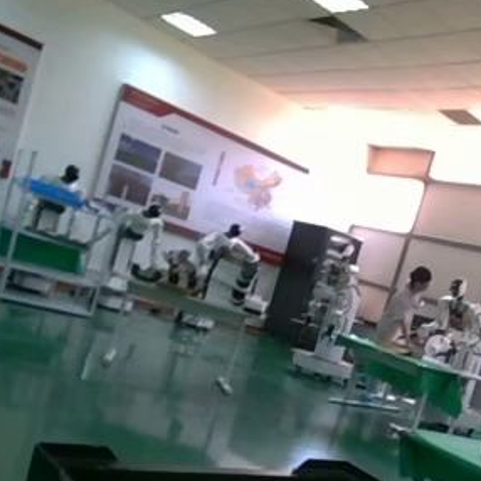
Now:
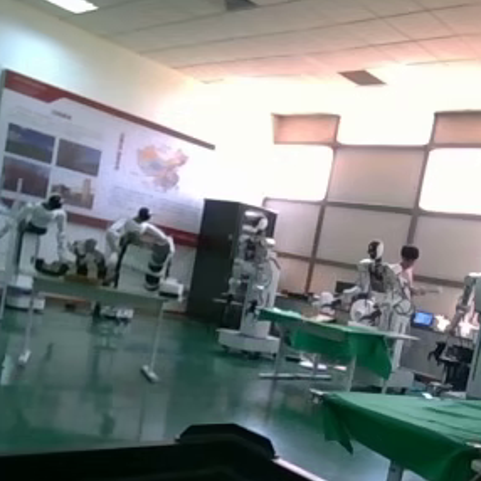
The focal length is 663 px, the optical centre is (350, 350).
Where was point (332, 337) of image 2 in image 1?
[405, 370]
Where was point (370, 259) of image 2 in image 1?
[452, 297]
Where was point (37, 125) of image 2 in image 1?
[147, 137]
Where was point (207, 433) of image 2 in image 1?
[322, 468]
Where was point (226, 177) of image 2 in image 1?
[317, 201]
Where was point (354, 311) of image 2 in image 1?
[428, 346]
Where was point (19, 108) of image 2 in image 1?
[132, 120]
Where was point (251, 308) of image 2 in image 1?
[328, 332]
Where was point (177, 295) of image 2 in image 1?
[260, 312]
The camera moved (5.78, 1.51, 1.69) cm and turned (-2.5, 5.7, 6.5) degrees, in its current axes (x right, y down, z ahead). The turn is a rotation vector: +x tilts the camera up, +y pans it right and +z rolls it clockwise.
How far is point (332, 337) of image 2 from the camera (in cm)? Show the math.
In image 1: (405, 370)
Lens distortion: small
Corrected for the turn = (405, 370) rotated by (2.5, -5.7, -6.5) degrees = (339, 338)
Shift in x = 339 − 332 = 7 px, too small to triangulate
Estimated depth ≈ 569.1 cm
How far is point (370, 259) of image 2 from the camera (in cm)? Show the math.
In image 1: (452, 297)
Lens distortion: small
Corrected for the turn = (452, 297) rotated by (2.5, -5.7, -6.5) degrees = (378, 261)
Shift in x = 378 − 370 = 8 px, too small to triangulate
Estimated depth ≈ 640.0 cm
